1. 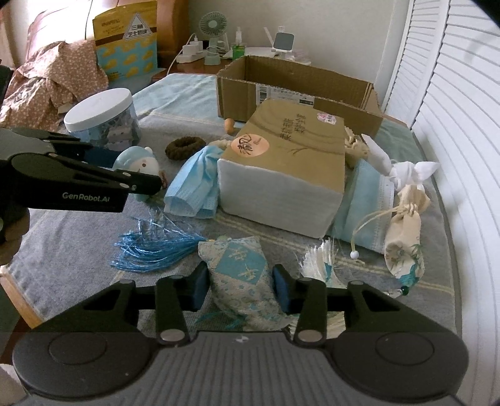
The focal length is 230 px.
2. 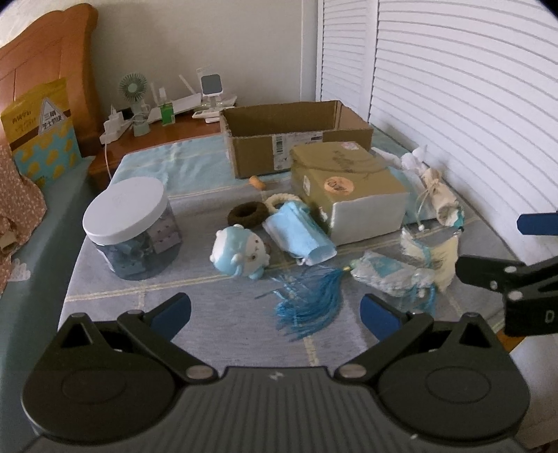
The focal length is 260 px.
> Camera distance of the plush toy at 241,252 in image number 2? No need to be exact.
0.22 m
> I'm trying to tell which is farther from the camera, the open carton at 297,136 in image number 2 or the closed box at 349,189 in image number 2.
The open carton
